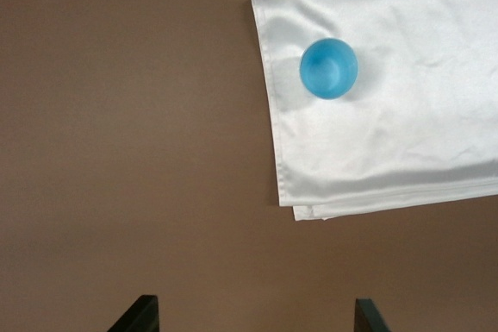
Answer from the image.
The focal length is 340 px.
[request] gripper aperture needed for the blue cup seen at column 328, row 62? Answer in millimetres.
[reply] 75 mm.
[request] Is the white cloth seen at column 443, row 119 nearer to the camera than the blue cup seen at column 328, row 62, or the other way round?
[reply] The blue cup.
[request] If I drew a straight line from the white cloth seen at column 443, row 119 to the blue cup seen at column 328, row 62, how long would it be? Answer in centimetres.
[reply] 21.1 cm.
